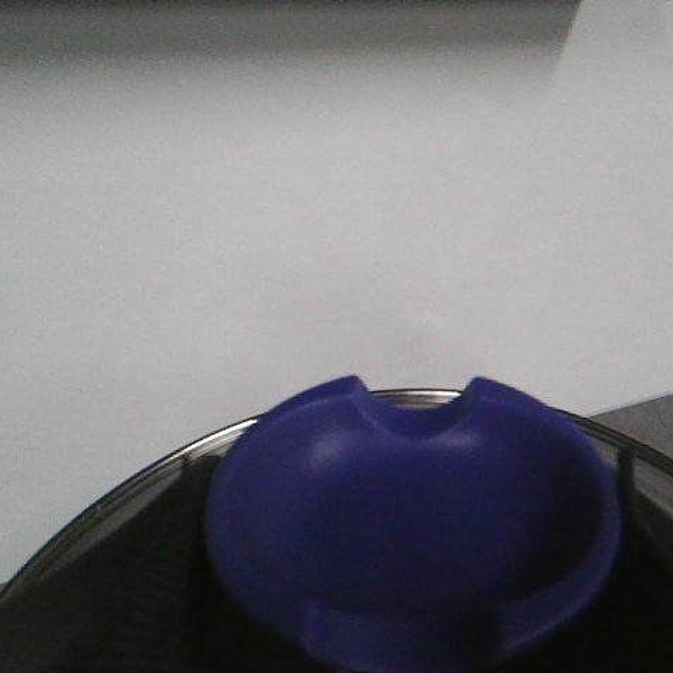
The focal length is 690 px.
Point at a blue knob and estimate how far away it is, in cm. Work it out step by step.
Location: (403, 540)
Opposite edges: (205, 521), (618, 529)
Apparent size = √((618 − 205)² + (529 − 521)²) = 413 px
True size ≈ 5.3 cm
Depth = focal length × true size ÷ apparent size = 690 × 5.3 ÷ 413 = 8.9 cm
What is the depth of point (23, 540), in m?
0.371
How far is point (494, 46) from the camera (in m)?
0.376
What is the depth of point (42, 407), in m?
0.347
